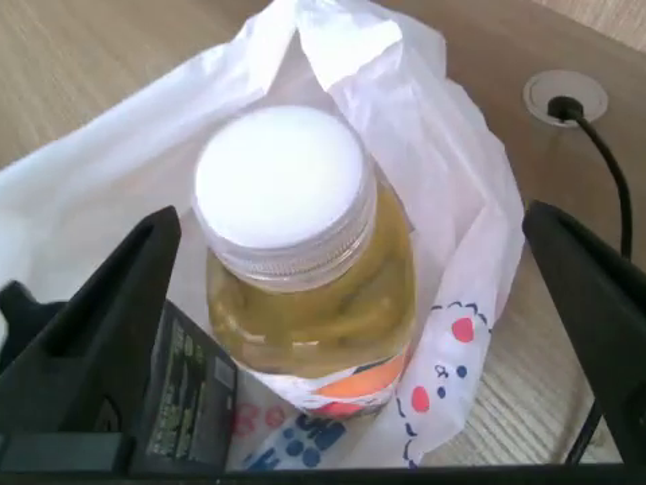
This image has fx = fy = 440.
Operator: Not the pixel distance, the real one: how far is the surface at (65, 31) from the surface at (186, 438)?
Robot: 42.3 centimeters
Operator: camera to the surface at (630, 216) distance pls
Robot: 25.7 centimeters
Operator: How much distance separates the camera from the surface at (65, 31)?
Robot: 42.2 centimeters
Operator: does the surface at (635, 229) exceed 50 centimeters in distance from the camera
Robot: No
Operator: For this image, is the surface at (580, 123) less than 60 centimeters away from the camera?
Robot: Yes
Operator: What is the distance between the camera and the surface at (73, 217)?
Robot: 26.2 centimeters
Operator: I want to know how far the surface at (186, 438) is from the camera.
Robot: 18.1 centimeters
